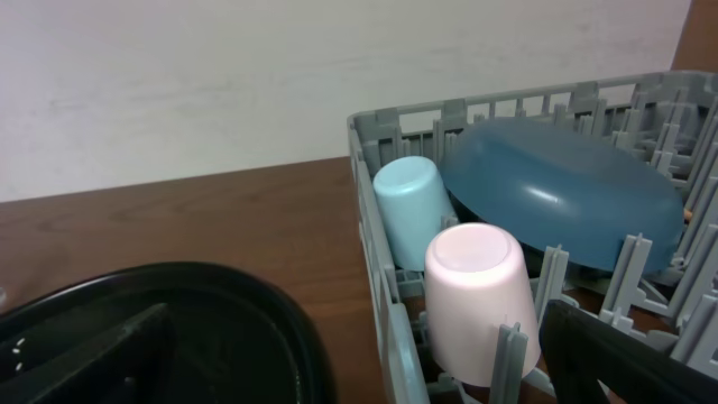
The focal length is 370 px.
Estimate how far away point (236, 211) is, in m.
0.51
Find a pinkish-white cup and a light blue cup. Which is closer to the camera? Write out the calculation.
Pinkish-white cup: at (479, 299), depth: about 19.9 cm
Light blue cup: at (412, 200), depth: about 29.7 cm
Compare the depths: 19.9 < 29.7
Answer: pinkish-white cup
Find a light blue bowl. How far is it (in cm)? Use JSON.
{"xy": [542, 180], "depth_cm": 26.2}
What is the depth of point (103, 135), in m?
0.58
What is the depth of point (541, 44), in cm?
55.9
